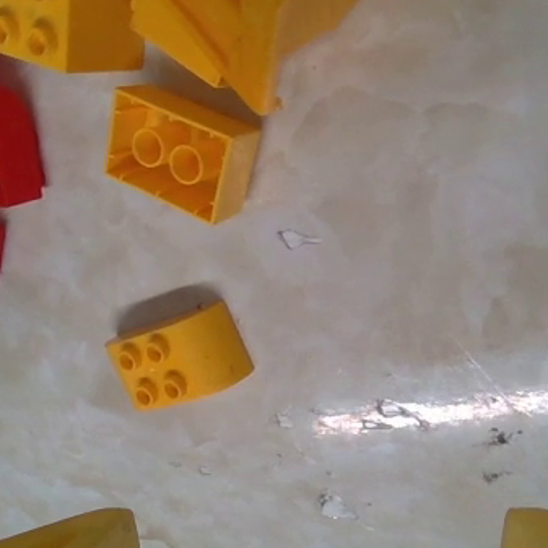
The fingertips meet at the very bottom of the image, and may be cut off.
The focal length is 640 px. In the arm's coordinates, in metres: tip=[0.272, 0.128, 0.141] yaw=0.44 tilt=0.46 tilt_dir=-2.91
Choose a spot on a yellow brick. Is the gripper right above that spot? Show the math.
Yellow brick: at (60, 18)
Spot straight below the gripper: (497, 276)
Offset right in the image ≈ -0.131 m
Offset up in the image ≈ 0.077 m
Image right, in the arm's axes = (cos(yaw), sin(yaw)) = (cos(0.44), sin(0.44)) = (0.905, 0.426)
Image up, in the arm's axes = (-sin(yaw), cos(yaw)) = (-0.426, 0.905)
Move = offset right × image right + offset up × image up = -0.131 × (0.905, 0.426) + 0.077 × (-0.426, 0.905) = (-0.151, 0.014) m
Target = tip + move = (0.272, 0.128) + (-0.151, 0.014) = (0.121, 0.142) m
Length of the move = √((-0.151)² + 0.014²) = 0.152 m
Lined up (within 0.02 m)? 0.152 ≥ 0.02, so no
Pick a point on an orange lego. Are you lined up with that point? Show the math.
Orange lego: at (182, 360)
Spot straight below the gripper: (497, 276)
Offset right in the image ≈ -0.112 m
Offset up in the image ≈ -0.045 m
Image right, in the arm's axes = (cos(yaw), sin(yaw)) = (cos(0.44), sin(0.44)) = (0.905, 0.426)
Image up, in the arm's axes = (-sin(yaw), cos(yaw)) = (-0.426, 0.905)
Move = offset right × image right + offset up × image up = -0.112 × (0.905, 0.426) + (-0.045) × (-0.426, 0.905) = (-0.082, -0.088) m
Target = tip + move = (0.272, 0.128) + (-0.082, -0.088) = (0.190, 0.040) m
Length of the move = √((-0.082)² + (-0.088)²) = 0.120 m
Lined up (within 0.02 m)? 0.120 ≥ 0.02, so no
